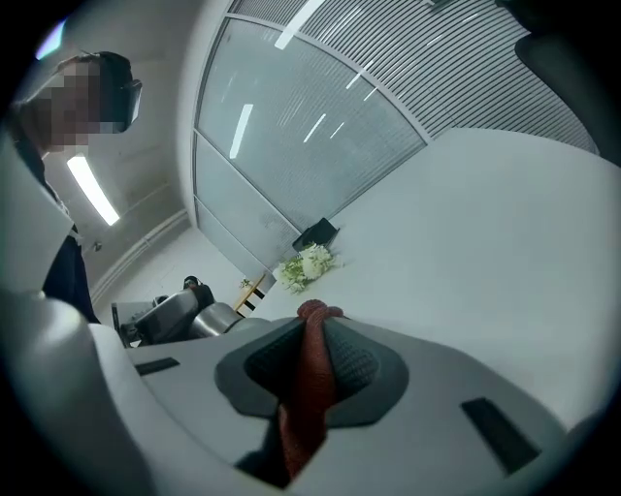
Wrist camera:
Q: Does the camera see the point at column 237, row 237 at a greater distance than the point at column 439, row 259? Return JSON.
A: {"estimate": true}
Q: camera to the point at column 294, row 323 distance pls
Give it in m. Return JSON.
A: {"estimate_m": 0.10}
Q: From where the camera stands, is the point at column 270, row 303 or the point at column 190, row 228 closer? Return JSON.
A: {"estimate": "point at column 270, row 303"}
